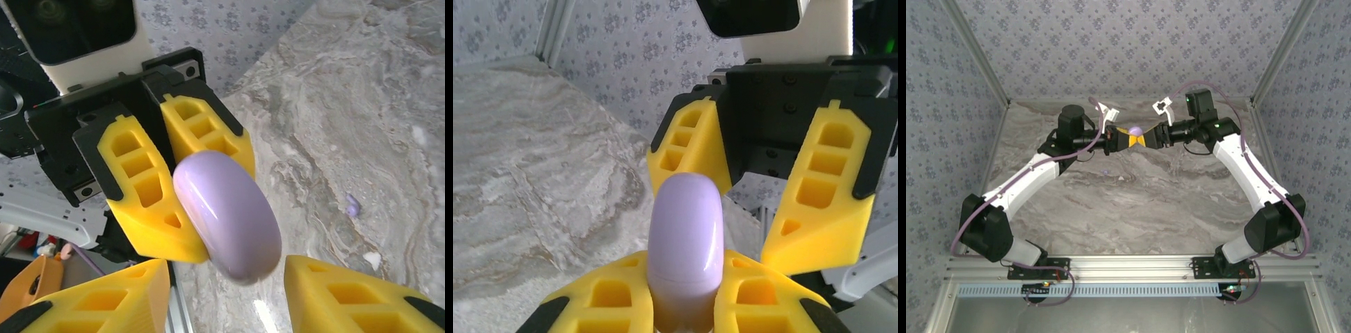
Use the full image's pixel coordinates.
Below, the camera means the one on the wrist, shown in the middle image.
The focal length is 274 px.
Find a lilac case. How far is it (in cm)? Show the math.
Position in the image: (686, 229)
Edges: (647, 253), (724, 253)
Apparent size = 724 - 647 = 77 px
True size ≈ 2.0 cm
Depth = focal length · true size / apparent size = 274 · 2.0 / 77 = 7.1 cm
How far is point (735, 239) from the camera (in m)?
0.606
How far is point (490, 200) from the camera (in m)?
0.377
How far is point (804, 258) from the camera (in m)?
0.091
